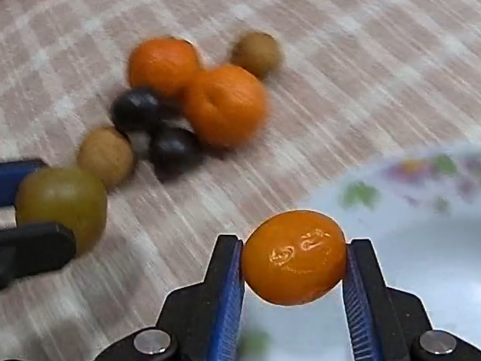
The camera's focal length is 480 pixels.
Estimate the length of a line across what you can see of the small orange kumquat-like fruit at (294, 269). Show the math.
Real size ≈ 2.5 cm
Opposite edges: (294, 210), (294, 305)
Size in pixels = 305 - 210 = 95 px
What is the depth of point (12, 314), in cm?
17.7
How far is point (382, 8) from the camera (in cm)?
26.9
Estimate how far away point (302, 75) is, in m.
0.25
